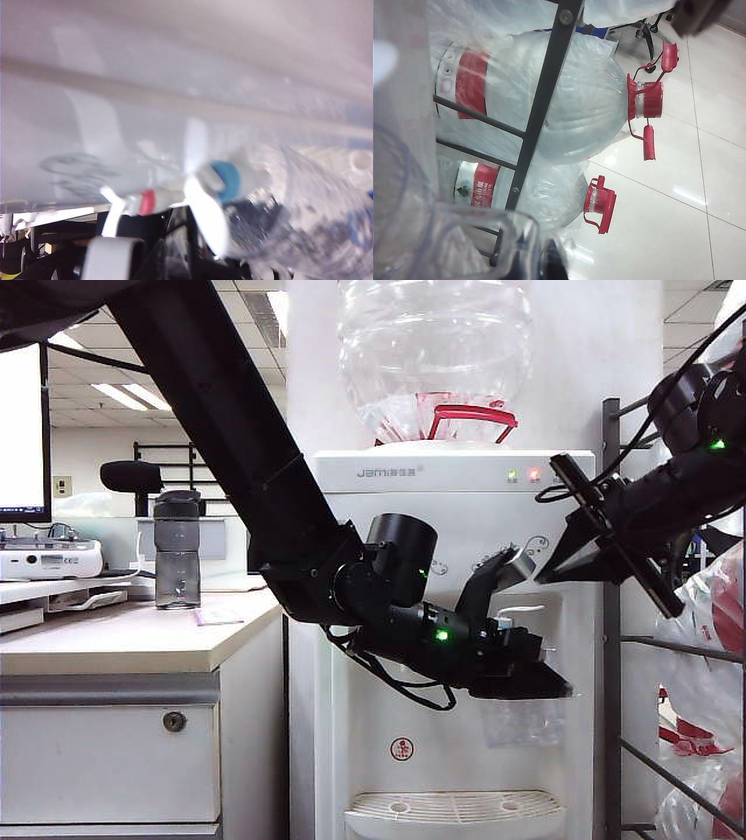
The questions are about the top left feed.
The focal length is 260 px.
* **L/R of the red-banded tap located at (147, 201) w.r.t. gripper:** left
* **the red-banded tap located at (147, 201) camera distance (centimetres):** 23.0
